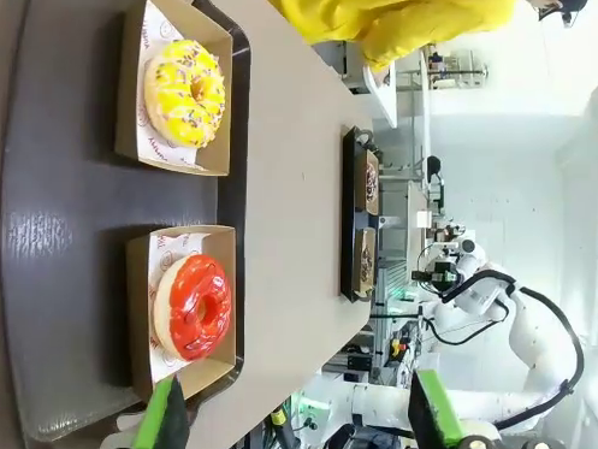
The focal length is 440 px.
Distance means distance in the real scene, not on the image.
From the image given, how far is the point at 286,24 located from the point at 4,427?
641 mm

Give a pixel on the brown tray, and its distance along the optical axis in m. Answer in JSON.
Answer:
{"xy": [63, 190], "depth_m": 0.269}

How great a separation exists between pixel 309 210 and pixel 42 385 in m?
0.543

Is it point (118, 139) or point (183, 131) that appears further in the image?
point (183, 131)

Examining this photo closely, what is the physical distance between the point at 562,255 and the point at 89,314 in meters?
4.817

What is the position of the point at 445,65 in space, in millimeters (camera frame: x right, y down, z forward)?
(1557, -1706, 4277)

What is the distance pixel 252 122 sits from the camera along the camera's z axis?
0.537 m

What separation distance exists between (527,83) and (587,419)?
11.133 ft

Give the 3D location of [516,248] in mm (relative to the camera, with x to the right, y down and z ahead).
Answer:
(2309, 237, 4235)

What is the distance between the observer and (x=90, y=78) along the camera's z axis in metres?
0.287

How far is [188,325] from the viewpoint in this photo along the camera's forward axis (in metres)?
0.347

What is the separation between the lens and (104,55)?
0.980 feet

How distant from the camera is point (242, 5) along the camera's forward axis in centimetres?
50.5

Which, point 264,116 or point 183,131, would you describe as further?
point 264,116

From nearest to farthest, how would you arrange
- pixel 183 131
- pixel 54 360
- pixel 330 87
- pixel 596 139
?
1. pixel 54 360
2. pixel 183 131
3. pixel 330 87
4. pixel 596 139

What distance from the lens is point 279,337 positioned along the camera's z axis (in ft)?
2.040

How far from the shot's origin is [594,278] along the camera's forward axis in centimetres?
360.5

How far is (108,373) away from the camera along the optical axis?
30.3cm
